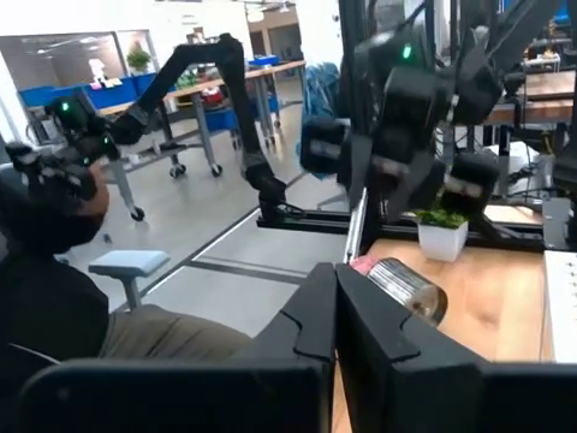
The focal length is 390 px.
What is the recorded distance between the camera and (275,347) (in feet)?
0.202

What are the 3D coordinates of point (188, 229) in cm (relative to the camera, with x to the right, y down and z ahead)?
(-79.1, 9.9, 311.1)

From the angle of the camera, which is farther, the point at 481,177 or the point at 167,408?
the point at 481,177

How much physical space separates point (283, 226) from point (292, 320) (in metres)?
0.821

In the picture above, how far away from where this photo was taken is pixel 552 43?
6.205 ft

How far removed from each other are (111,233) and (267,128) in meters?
2.469

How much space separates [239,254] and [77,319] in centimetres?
183.9

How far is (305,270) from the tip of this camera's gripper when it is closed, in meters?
2.197

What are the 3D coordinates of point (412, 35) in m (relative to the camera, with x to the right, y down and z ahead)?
(0.127, -0.184, 0.390)

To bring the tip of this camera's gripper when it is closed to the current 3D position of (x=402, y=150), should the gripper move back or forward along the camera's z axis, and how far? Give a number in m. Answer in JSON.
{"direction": "forward", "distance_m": 0.242}

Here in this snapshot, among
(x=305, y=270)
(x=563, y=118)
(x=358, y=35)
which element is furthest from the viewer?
(x=305, y=270)

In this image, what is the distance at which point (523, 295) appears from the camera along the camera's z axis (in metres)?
0.541

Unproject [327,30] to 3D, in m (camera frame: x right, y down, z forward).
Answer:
(0.538, -2.543, 5.286)

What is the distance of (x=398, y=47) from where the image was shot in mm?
391

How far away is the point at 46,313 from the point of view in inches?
28.09

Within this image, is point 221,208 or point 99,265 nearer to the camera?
point 99,265

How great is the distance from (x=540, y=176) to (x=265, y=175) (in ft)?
7.283

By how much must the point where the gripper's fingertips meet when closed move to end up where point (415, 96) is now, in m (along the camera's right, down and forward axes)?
(0.098, -0.123, 0.231)

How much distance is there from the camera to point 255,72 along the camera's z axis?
475.4 centimetres

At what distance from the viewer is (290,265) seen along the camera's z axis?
2360 mm

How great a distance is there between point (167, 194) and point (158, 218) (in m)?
0.628

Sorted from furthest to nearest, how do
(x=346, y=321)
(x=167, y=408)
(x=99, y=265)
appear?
(x=99, y=265) > (x=346, y=321) > (x=167, y=408)

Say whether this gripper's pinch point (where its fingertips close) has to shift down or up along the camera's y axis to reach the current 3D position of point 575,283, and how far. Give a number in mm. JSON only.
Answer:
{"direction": "down", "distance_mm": 39}

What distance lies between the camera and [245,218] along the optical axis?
314.2cm

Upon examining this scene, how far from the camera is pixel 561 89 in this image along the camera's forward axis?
5.375 ft

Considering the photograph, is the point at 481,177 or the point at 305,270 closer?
the point at 481,177

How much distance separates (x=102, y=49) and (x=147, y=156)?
207.7cm
